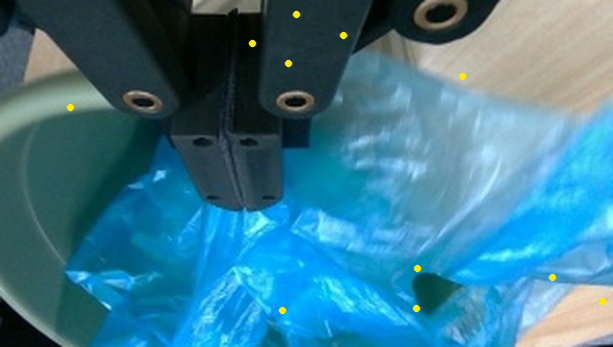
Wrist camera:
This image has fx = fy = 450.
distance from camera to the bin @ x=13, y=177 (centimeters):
17.9
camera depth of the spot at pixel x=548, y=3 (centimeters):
27.0
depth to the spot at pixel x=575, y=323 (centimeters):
46.3
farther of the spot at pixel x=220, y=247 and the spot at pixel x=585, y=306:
spot at pixel x=585, y=306
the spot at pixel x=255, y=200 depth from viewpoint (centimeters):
11.0
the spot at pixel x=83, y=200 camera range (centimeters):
22.5
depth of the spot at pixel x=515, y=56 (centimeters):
29.4
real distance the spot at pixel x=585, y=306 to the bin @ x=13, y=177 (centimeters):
49.3
